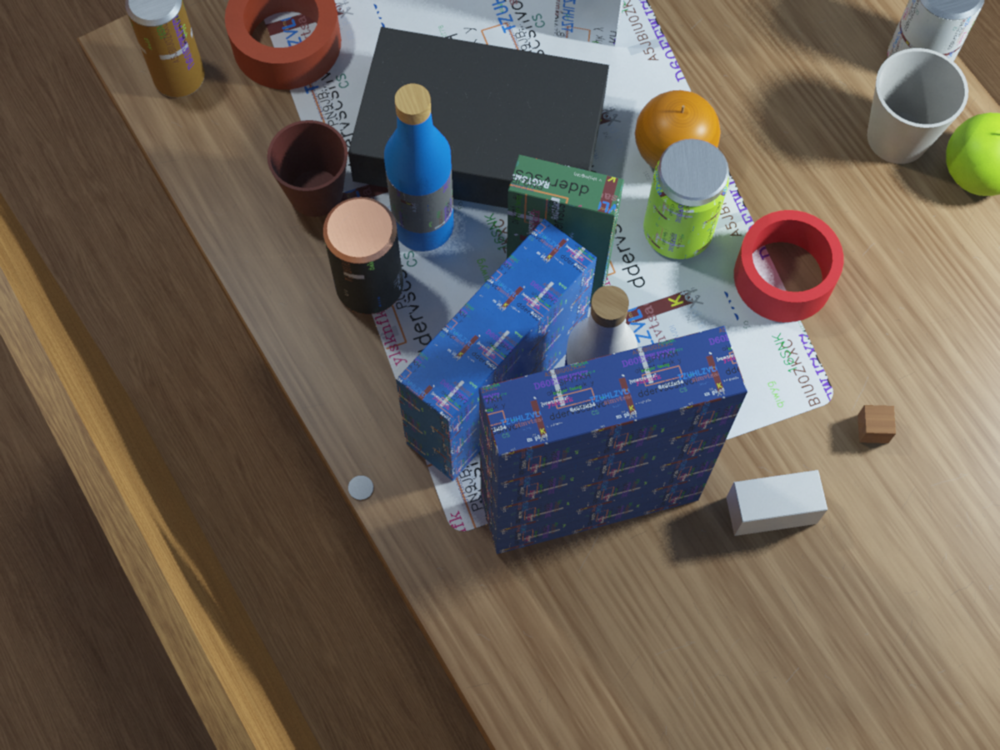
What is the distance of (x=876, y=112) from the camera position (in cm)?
146.3

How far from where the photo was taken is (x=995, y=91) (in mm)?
2559

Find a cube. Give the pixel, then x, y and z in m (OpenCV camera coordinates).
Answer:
[877, 424], at (0.347, 0.046, 1.387)

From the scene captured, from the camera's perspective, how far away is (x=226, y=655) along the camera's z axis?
112.4 cm

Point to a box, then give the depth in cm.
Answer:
(605, 437), 113.2 cm

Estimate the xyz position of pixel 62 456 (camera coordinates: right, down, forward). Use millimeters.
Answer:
(-671, 124, 2310)

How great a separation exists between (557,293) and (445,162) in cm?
17.2

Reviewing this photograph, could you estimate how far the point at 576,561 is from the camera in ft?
4.482

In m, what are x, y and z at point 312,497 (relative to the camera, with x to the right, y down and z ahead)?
(-0.285, 0.187, 2.289)

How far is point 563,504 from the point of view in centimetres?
127.3

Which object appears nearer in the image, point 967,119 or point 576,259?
point 576,259

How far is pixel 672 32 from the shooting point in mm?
1573

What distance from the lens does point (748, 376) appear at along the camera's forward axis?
4.699 feet

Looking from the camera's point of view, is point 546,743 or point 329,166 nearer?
point 546,743

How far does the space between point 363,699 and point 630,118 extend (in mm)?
1029

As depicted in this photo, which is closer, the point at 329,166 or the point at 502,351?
the point at 502,351

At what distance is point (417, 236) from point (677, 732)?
520 millimetres

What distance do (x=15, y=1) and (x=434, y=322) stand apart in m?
1.518

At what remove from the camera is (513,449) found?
110.4 cm
